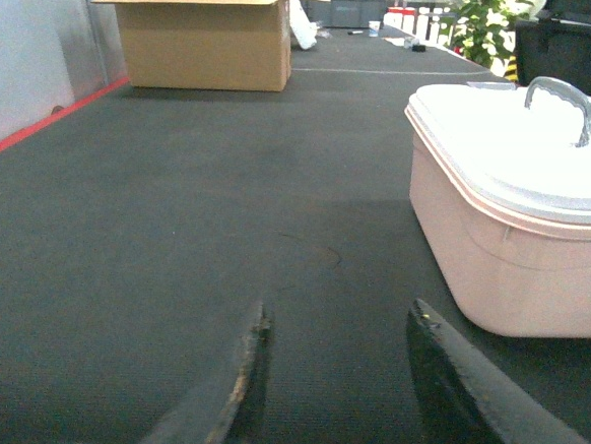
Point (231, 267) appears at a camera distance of 47.4 cm.
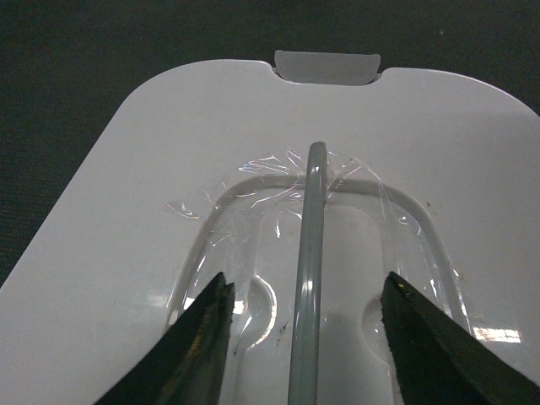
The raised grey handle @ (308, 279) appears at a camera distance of 9.9 cm.
